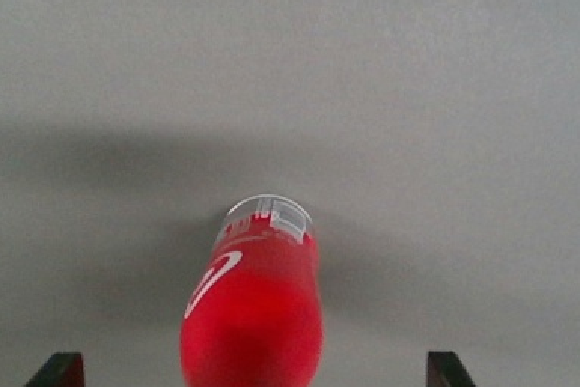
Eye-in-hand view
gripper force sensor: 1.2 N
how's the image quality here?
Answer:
a bit grainy and soft
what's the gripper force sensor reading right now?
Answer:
it's reading 1.2 N.
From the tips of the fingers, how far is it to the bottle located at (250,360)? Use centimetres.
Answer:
1.2 centimeters
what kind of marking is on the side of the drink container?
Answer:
curly white lettering
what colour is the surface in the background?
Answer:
the surface is grey.
